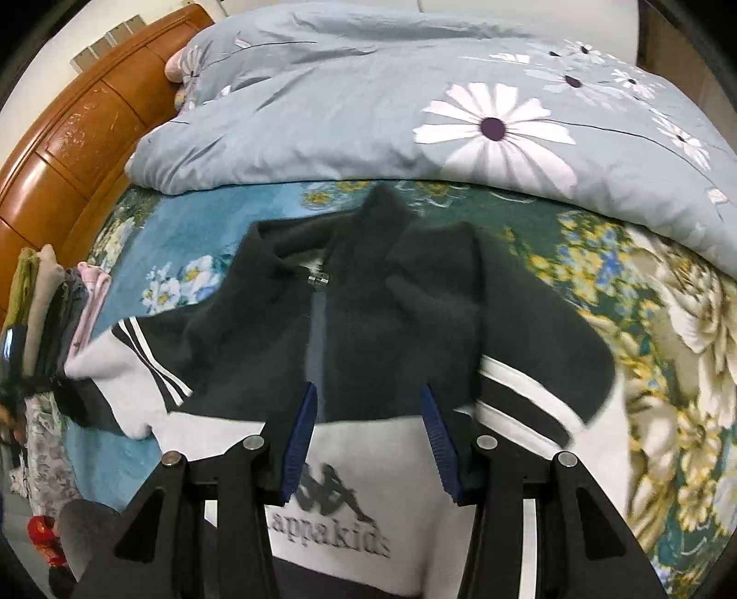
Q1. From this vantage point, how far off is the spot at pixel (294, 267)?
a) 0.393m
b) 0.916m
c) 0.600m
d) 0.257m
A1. d)

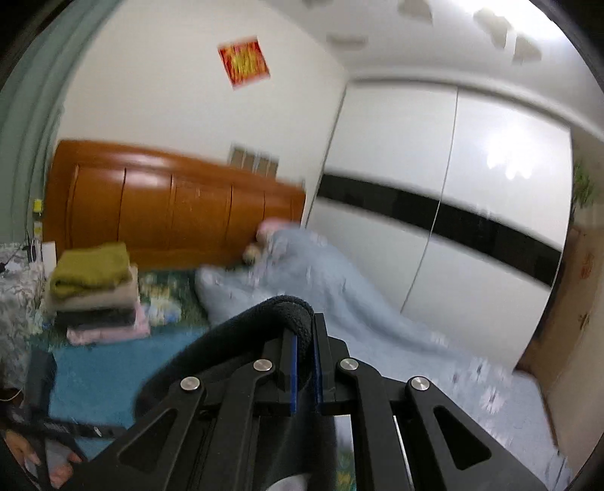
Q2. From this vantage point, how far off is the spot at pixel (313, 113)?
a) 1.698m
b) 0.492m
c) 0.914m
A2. a)

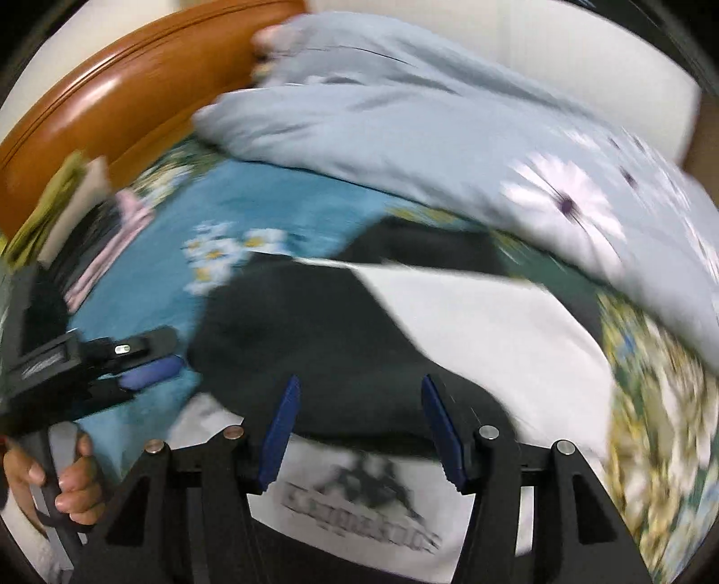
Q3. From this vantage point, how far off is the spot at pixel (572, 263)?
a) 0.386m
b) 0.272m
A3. b)

